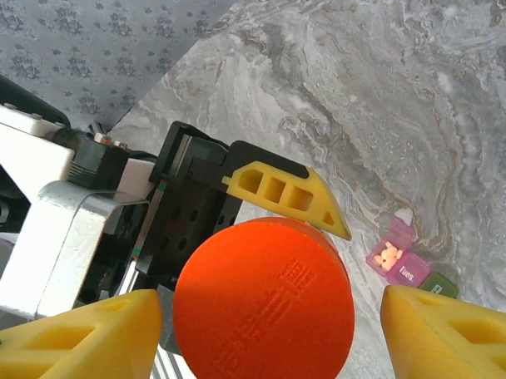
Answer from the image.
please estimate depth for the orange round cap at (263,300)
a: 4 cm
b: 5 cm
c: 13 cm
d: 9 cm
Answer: d
